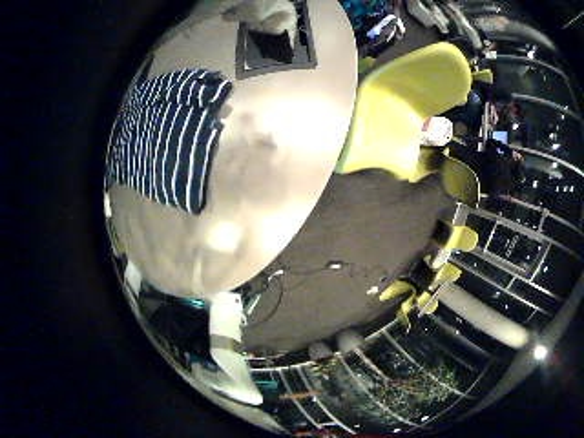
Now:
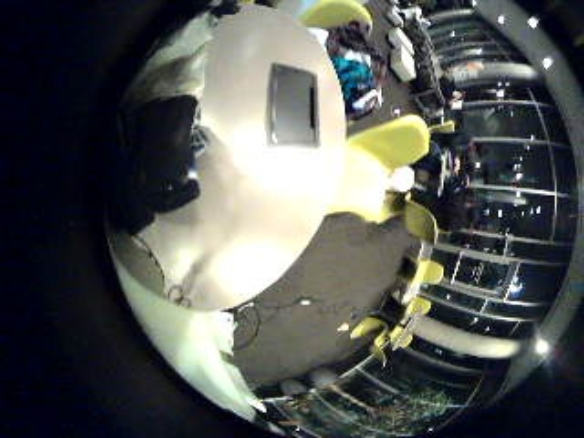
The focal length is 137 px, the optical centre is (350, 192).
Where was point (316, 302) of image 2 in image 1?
[346, 265]
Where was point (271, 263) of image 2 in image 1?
[264, 236]
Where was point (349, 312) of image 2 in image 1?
[379, 276]
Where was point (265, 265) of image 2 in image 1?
[257, 239]
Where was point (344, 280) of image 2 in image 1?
[375, 242]
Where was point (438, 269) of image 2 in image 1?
[472, 236]
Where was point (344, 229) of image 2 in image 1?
[375, 187]
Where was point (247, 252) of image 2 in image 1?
[230, 224]
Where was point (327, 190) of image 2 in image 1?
[336, 127]
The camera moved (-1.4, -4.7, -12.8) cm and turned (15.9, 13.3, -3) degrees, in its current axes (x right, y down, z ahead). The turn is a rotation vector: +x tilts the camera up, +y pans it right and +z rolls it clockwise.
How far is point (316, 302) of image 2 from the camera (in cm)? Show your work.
Same point in image 1: (346, 265)
Lens distortion: too large to triangulate
Depth ≈ 120.5 cm
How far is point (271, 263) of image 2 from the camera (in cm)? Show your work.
Same point in image 1: (264, 236)
Lens distortion: too large to triangulate
Depth ≈ 27.2 cm
